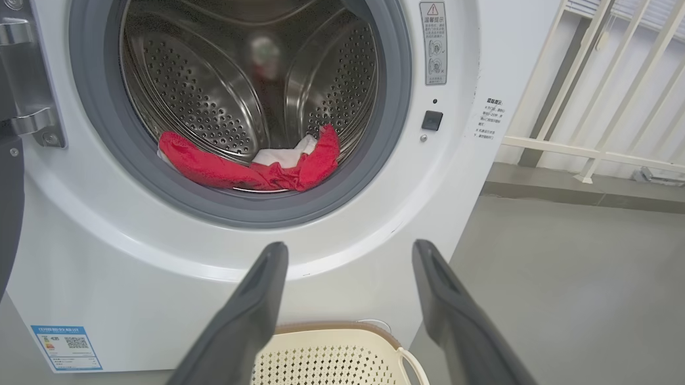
Q1. From the camera, how far is pixel x=496, y=240?
A1. 1.034 metres

Q2. Next: pixel x=613, y=114 or pixel x=67, y=17, which is closer to the camera?
A2. pixel x=67, y=17

Q3. Measure the straight-line distance from pixel x=655, y=328 to pixel x=467, y=247.
A3. 0.522 metres

Q4. How far is pixel x=491, y=288 from where the picture was taken?
A4. 0.827 metres

